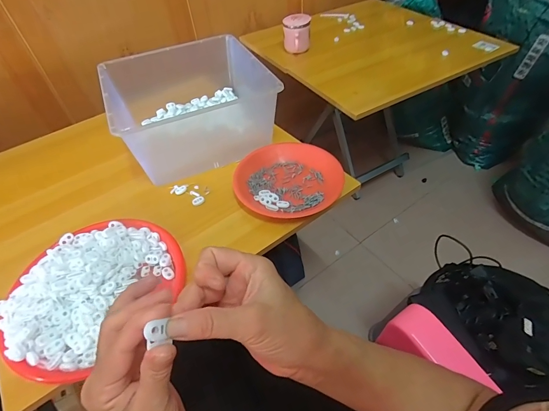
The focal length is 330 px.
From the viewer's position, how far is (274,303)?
0.774 ft

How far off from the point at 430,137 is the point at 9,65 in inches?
54.04

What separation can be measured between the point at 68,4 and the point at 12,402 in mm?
850

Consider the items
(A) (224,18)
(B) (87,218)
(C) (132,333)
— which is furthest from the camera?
(A) (224,18)

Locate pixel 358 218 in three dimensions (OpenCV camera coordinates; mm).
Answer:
(298, 46, 1151)

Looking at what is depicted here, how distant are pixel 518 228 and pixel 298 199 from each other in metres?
0.878

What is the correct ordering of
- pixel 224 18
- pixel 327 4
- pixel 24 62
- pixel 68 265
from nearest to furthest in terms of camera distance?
pixel 68 265 < pixel 24 62 < pixel 224 18 < pixel 327 4

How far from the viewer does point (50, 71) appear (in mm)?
835

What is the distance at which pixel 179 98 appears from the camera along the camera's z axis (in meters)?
0.768

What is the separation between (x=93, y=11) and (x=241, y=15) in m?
0.440

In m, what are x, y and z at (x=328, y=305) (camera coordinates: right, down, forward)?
(0.171, 0.316, 1.019)

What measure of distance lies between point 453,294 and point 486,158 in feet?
2.593

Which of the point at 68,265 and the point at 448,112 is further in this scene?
the point at 448,112

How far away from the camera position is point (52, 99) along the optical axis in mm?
865

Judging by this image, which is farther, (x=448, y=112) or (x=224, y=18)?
(x=448, y=112)

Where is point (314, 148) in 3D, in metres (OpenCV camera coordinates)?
(0.078, -0.110, 0.627)

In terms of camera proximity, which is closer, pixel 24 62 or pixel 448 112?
pixel 24 62

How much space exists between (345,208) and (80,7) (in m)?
0.961

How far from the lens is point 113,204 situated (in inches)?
23.06

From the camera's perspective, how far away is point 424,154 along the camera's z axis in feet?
3.993

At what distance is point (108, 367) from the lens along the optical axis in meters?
0.224

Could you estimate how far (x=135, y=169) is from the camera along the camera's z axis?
629 mm

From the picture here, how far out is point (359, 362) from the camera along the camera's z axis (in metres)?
0.261
